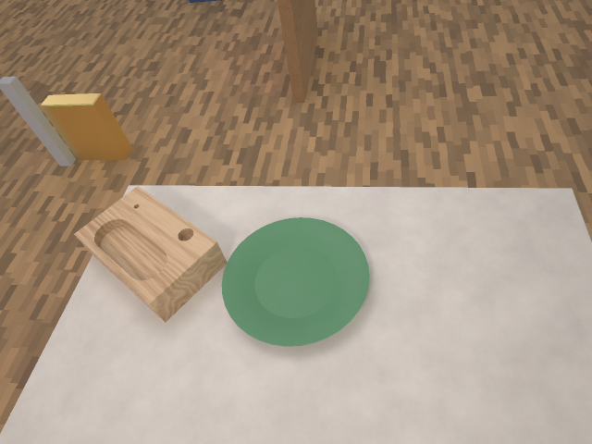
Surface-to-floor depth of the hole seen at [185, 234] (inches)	0.6 inches
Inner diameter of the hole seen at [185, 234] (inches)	0.9 inches
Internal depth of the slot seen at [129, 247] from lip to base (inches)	0.7 inches
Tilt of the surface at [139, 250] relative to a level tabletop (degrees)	0°
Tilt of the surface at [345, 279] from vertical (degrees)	69°
